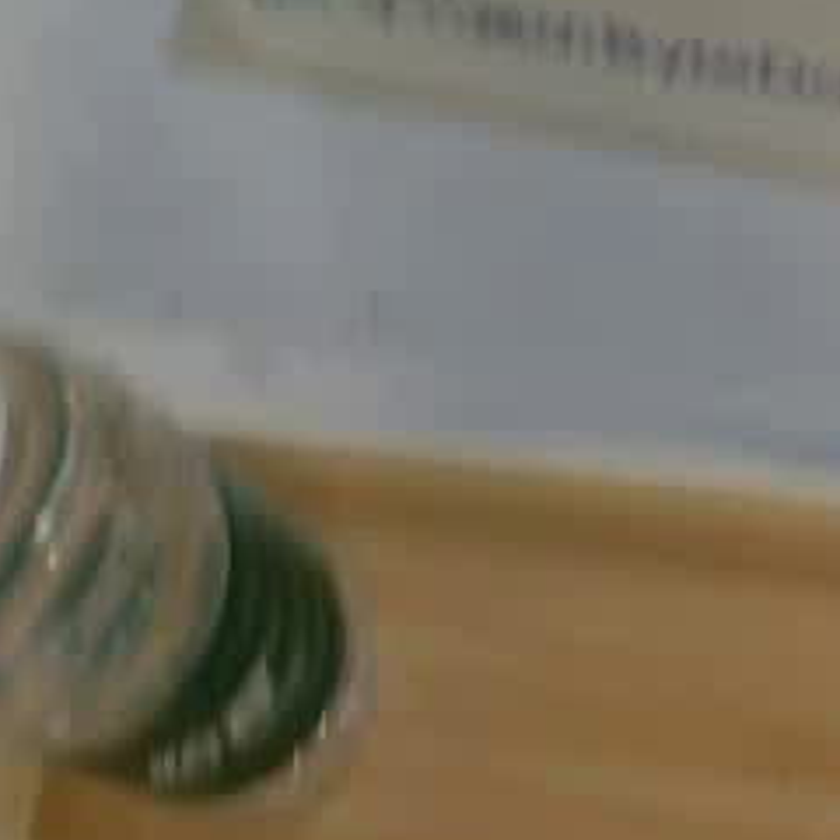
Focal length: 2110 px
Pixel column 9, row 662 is 5.3 inches above the tabletop.
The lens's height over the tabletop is 16.7 inches.
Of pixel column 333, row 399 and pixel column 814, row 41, pixel column 333, row 399 is lower.
